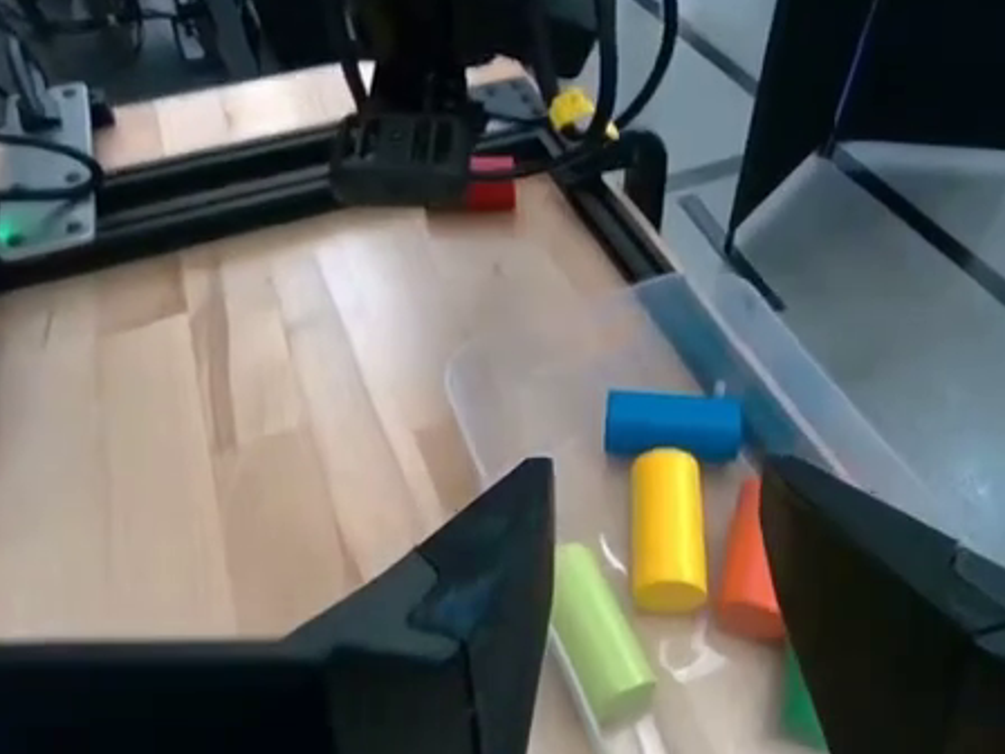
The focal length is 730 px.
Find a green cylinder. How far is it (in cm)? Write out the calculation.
Location: (606, 656)
Edges: (564, 646), (627, 618)
Size in the image = √((627 - 564)² + (646 - 618)²) = 69 px
Real size ≈ 2.6 cm
Depth = focal length × real size / size in the image = 730 × 2.6 / 69 = 27.5 cm
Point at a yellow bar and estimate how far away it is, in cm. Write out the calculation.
Location: (669, 553)
Edges: (668, 449), (668, 611)
Size in the image = 611 - 449 = 162 px
Real size ≈ 6.6 cm
Depth = focal length × real size / size in the image = 730 × 6.6 / 162 = 29.7 cm
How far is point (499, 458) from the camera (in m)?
0.354
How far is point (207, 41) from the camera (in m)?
1.893
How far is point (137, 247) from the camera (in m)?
0.440
